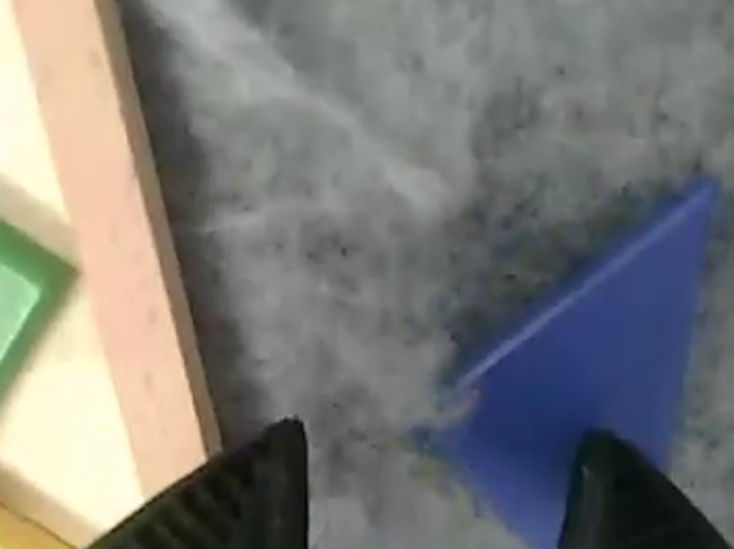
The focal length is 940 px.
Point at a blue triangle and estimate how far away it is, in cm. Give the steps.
Position in the image: (598, 371)
Edges: (552, 294), (676, 419)
Span in the image = √((676 − 552)² + (419 − 294)²) = 176 px
Real span ≈ 2.5 cm
Distance = focal length × real span ÷ span in the image = 940 × 2.5 ÷ 176 = 13.4 cm
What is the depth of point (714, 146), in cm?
12.1
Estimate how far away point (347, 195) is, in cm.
12.4
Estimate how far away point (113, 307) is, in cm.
12.0
